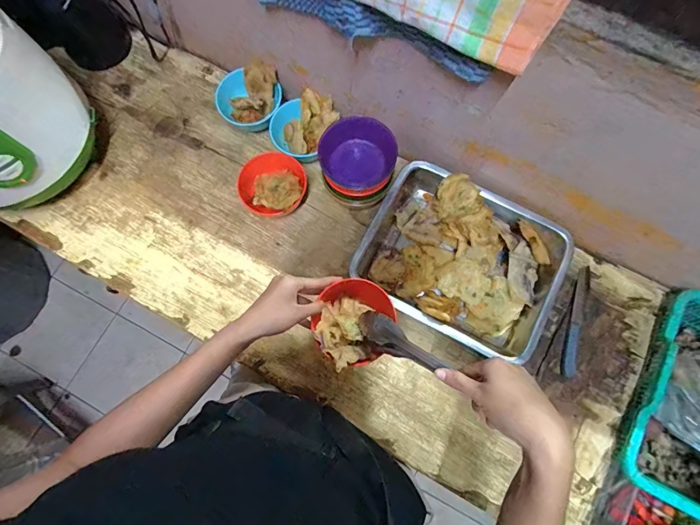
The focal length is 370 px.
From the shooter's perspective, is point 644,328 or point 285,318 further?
point 644,328

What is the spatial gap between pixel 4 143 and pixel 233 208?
301 mm

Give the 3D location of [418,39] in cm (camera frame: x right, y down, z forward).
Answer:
(7.7, -25.1, 41.0)

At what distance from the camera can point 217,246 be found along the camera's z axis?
614 millimetres

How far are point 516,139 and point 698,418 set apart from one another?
1.532 ft

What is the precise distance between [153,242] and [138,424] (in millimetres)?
342

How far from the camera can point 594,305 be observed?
1.928ft

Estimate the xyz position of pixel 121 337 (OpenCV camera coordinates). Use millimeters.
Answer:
(-817, 268, 1309)

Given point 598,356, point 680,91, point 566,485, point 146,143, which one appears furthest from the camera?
point 146,143

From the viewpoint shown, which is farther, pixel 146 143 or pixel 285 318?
pixel 146 143

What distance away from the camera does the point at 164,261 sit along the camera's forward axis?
0.605m

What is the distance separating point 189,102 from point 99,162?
0.630 feet

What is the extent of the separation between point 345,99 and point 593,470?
67.4 centimetres

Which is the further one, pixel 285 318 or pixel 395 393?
pixel 395 393

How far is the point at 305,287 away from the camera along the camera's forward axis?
0.462 metres

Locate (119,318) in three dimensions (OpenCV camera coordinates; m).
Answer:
(-0.821, 0.200, 1.302)

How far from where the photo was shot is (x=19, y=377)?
46.17 inches

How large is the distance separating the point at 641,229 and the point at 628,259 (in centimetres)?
7.7

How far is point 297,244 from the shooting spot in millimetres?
621

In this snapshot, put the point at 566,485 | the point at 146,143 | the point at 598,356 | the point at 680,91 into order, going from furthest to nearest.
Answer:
1. the point at 146,143
2. the point at 598,356
3. the point at 680,91
4. the point at 566,485

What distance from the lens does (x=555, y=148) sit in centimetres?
46.2

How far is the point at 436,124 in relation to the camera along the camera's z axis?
0.543 meters

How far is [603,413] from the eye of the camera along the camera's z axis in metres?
0.544
